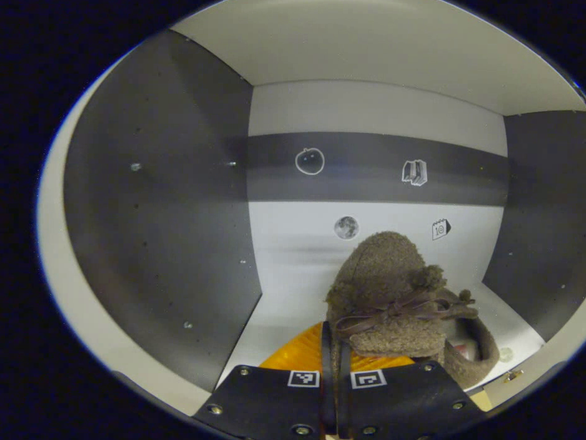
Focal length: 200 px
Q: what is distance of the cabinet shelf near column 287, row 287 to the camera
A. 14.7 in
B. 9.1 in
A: A
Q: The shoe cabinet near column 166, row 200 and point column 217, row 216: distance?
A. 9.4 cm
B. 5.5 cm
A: A
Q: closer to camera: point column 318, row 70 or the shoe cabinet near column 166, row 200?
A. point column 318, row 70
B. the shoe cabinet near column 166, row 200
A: B
